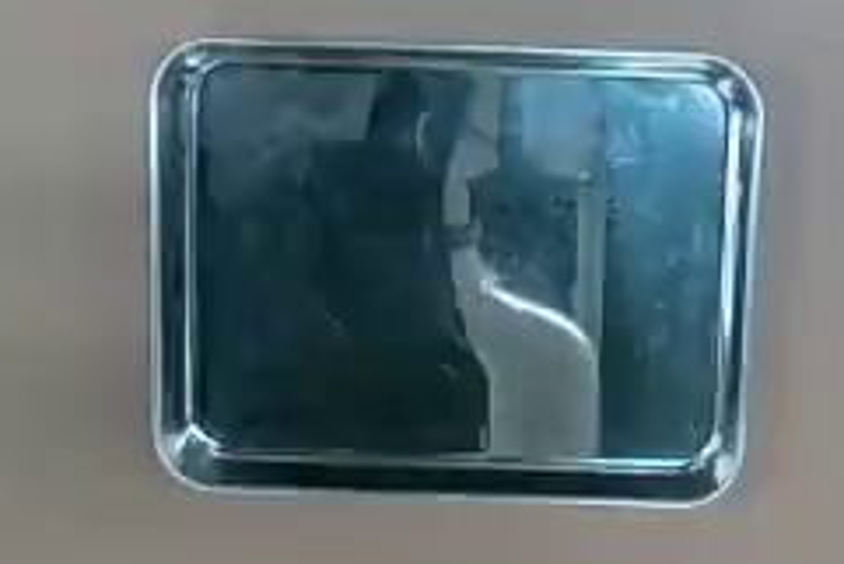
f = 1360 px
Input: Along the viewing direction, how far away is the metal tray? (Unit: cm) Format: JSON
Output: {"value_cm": 60.9}
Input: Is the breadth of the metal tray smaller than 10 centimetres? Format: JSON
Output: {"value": false}
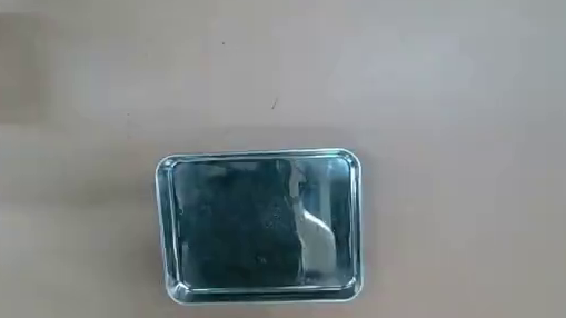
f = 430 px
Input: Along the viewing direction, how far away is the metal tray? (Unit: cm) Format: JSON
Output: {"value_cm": 57.6}
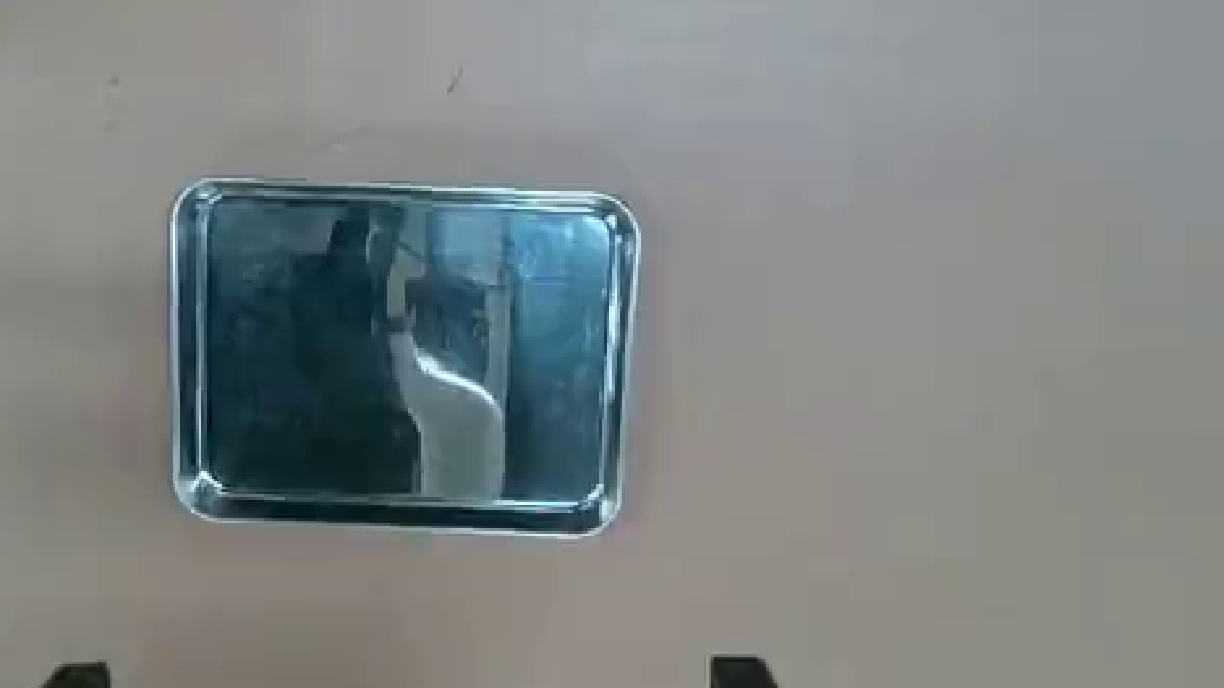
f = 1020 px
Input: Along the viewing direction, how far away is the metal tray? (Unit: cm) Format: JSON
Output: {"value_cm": 59.7}
